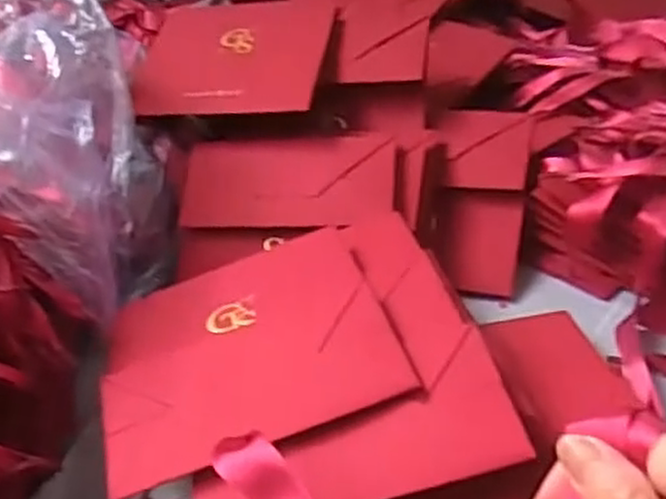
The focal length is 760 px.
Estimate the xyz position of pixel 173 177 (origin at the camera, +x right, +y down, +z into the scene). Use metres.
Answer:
(-0.109, -0.049, 0.510)

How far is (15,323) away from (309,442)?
0.156 meters

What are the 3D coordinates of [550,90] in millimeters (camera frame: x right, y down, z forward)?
(173, -127, 618)

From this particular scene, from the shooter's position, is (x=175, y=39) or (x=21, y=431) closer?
(x=21, y=431)

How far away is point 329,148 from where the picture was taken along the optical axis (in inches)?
19.99

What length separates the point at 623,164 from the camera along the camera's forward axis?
49.1cm

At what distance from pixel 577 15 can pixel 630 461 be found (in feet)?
1.958

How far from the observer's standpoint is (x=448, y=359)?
0.337 meters

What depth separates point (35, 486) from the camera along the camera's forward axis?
37.1 centimetres

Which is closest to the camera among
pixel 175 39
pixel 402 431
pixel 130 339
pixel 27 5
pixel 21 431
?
pixel 402 431

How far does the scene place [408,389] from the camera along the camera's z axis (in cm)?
32.9

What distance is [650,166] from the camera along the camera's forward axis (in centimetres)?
48.5

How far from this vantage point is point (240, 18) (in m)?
0.597

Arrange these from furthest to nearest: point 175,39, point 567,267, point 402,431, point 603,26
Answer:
point 603,26, point 175,39, point 567,267, point 402,431

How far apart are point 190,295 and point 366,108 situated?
207 mm

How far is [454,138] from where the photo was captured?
0.540 m

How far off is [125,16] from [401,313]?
2.173ft

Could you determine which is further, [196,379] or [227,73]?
[227,73]

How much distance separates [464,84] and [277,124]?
0.497 feet

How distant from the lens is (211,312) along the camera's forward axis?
399 mm

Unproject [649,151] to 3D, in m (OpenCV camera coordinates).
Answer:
(0.202, -0.063, 0.501)

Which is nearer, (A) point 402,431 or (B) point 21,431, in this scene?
(A) point 402,431

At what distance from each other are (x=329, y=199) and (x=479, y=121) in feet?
0.448
